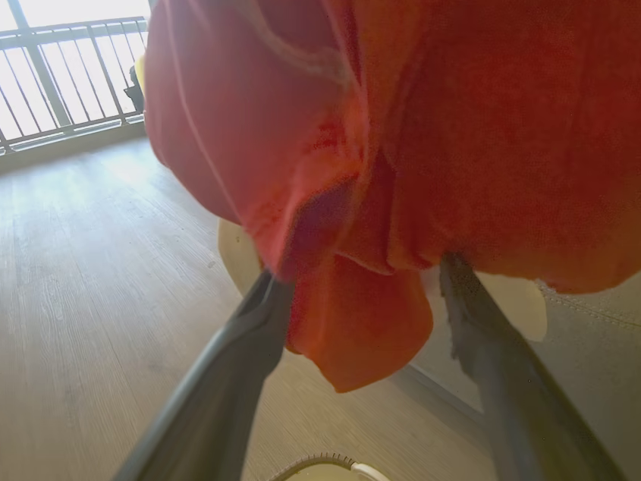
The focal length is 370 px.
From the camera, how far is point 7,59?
2903 mm

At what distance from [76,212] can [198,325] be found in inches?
51.05

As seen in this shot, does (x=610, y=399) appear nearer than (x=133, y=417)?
Yes

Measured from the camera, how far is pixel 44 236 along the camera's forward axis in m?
1.714

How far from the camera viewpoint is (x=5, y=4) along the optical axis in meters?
2.800

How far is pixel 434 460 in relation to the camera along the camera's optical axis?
0.582m

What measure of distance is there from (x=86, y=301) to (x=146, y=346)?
0.363m

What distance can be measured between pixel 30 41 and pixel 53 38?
0.492 feet

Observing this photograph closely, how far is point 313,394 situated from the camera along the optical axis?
74.1cm

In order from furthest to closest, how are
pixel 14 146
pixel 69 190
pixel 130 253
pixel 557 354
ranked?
pixel 14 146
pixel 69 190
pixel 130 253
pixel 557 354

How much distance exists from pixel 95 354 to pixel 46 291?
470 millimetres

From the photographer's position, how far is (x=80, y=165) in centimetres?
276.5

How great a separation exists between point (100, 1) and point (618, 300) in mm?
3990

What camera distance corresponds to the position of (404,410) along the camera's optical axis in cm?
66.9

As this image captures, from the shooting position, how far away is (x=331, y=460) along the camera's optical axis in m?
0.467

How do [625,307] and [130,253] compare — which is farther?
[130,253]

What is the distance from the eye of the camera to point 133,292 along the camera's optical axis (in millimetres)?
1188

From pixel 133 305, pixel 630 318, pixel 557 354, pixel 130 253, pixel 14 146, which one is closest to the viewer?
pixel 630 318

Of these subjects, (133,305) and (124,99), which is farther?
(124,99)

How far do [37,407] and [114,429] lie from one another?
0.715 ft

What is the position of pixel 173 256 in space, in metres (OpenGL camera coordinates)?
(-0.490, -0.053, -1.342)

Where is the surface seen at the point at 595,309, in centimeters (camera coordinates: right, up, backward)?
(27.8, -7.2, -34.2)

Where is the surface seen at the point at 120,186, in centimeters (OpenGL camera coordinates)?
(-107.1, 29.7, -215.8)
